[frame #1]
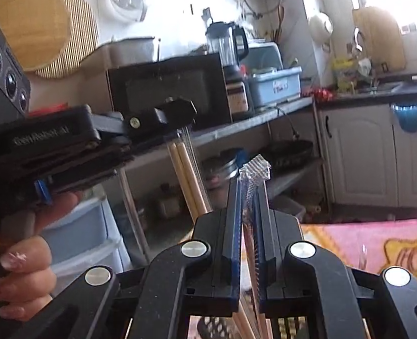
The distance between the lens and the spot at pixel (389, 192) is one hundred forty-seven centimetres.
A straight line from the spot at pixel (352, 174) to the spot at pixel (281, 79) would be sixty-seven centimetres long.
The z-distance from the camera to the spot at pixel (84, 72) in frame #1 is one hundred nine centimetres.
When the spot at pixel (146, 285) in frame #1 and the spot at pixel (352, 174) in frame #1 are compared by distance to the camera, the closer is the spot at pixel (146, 285) in frame #1.
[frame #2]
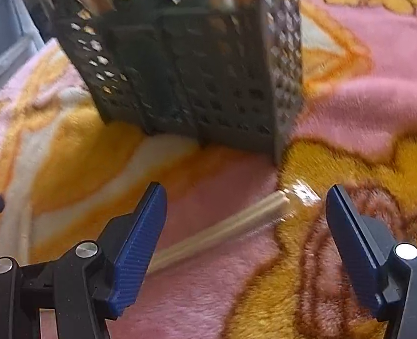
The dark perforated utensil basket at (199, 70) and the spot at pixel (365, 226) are twelve centimetres apart.
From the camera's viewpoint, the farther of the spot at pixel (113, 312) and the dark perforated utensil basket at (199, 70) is the dark perforated utensil basket at (199, 70).
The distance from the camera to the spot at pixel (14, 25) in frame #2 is sixty-six centimetres.
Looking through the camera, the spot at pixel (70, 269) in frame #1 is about eighty-five centimetres away.
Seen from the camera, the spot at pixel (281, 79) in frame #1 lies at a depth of one hundred forty-nine centimetres.
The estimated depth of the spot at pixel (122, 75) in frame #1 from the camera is eighty-nine centimetres.
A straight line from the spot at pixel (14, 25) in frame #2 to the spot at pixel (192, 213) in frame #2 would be eighty-two centimetres long.
